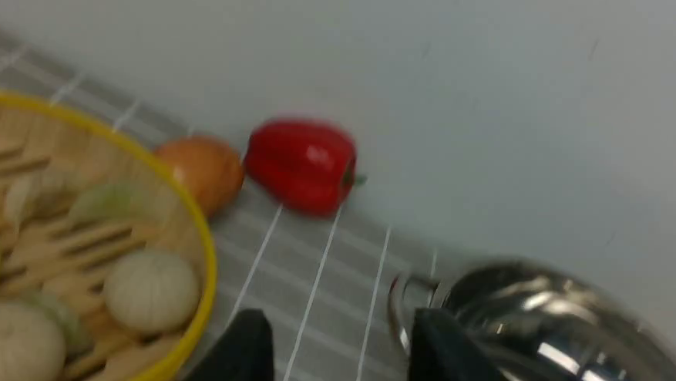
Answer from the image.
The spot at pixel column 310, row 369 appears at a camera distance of forty-five centimetres.
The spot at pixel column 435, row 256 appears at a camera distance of sixty-one centimetres.
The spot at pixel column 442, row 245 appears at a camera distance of sixty-three centimetres.
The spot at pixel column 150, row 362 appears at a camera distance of thirty-six centimetres.
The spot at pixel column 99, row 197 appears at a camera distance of forty centimetres.
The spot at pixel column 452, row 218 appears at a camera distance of sixty-one centimetres.
